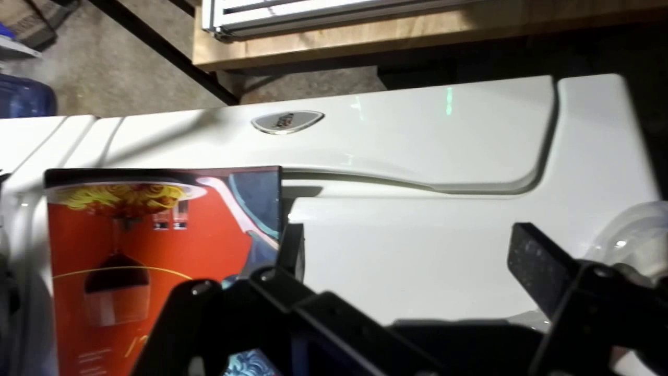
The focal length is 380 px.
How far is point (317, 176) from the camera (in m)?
0.415
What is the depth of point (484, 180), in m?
0.341
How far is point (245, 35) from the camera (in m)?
0.583
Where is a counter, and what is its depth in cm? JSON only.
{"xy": [391, 224], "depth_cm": 35.1}
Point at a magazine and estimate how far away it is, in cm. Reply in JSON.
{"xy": [171, 245], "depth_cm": 39.2}
